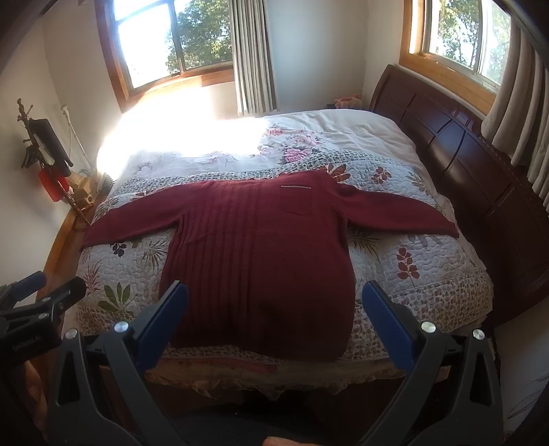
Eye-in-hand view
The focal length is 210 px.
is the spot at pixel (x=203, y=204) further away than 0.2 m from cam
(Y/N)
Y
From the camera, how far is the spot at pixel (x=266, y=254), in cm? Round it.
46 cm
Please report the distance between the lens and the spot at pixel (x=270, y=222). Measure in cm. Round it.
51 cm
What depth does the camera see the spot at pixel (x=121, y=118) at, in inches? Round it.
67 in
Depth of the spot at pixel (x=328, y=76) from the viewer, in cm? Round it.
171 cm
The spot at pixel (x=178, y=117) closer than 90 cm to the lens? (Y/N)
N
